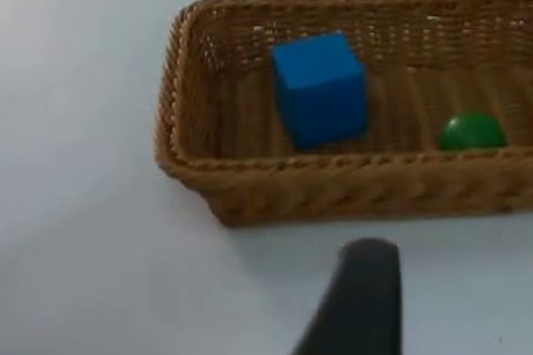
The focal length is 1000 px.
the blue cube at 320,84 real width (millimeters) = 59
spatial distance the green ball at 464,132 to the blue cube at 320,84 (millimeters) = 95
